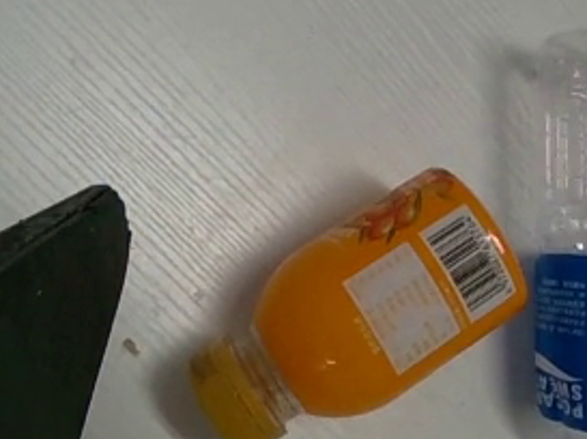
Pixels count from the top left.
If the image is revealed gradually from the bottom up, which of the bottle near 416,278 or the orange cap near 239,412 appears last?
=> the bottle
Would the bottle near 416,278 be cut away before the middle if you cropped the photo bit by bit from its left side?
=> no
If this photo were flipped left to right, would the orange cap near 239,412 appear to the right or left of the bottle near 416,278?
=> right
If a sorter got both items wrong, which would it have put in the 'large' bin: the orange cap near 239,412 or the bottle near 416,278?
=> the orange cap
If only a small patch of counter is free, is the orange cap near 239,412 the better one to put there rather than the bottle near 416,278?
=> yes
